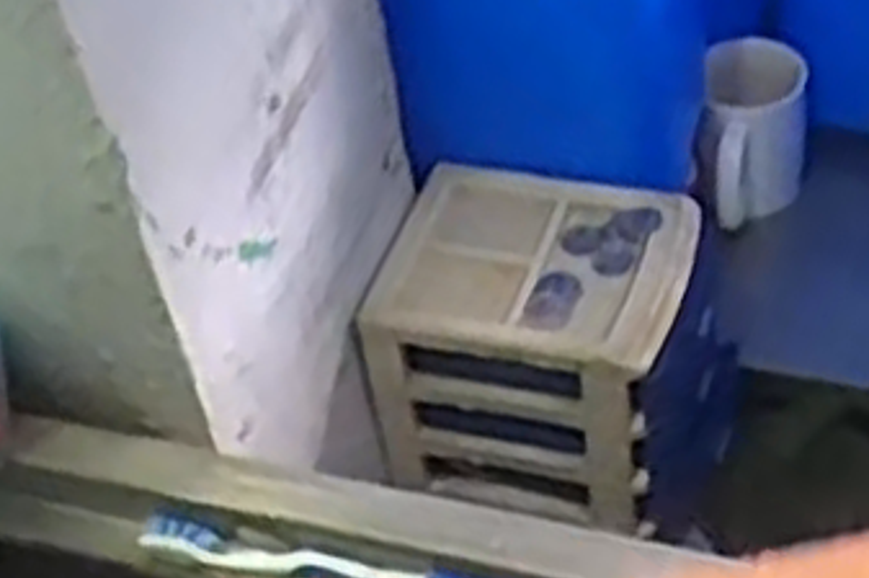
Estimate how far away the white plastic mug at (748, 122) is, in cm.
112.2
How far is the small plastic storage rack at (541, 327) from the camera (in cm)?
95.7
